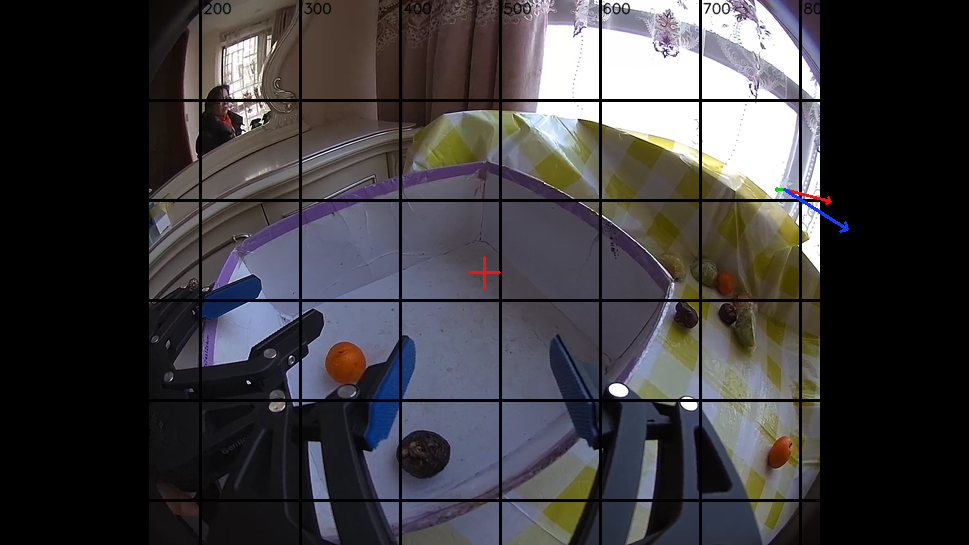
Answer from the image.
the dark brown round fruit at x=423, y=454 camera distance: 14.9 centimetres
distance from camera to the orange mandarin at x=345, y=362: 19.0 centimetres
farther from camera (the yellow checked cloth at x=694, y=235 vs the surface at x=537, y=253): the yellow checked cloth at x=694, y=235
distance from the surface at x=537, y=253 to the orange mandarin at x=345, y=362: 22.5 centimetres
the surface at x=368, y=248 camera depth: 27.3 centimetres
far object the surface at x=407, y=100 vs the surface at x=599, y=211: the surface at x=407, y=100
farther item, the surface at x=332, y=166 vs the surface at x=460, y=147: the surface at x=332, y=166
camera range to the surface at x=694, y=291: 32.0 centimetres
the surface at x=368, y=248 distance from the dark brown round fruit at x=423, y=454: 21.9 centimetres
